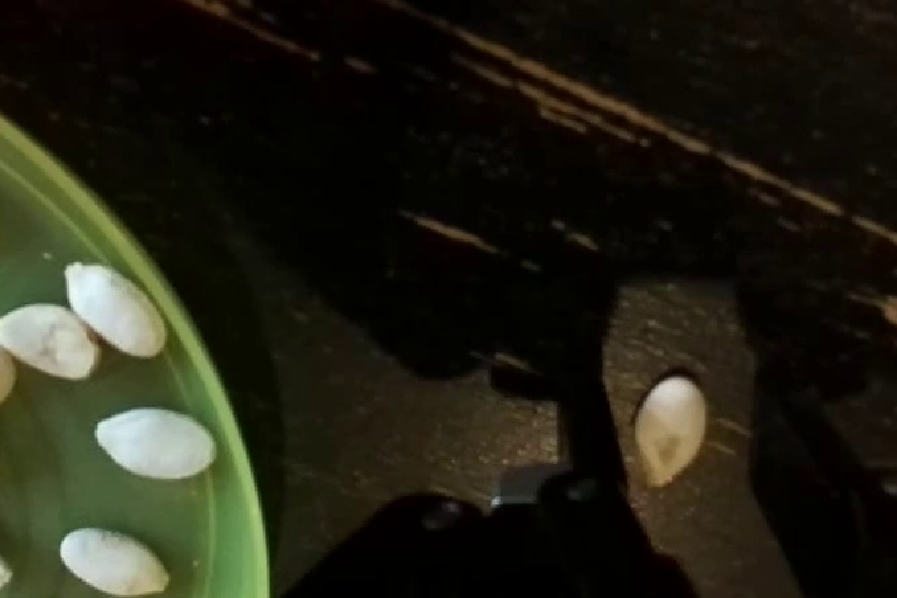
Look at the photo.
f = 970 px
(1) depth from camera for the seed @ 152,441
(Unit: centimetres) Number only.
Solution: 16.8
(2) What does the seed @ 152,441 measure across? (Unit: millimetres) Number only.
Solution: 13
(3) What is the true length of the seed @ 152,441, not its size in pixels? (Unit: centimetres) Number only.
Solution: 2.0
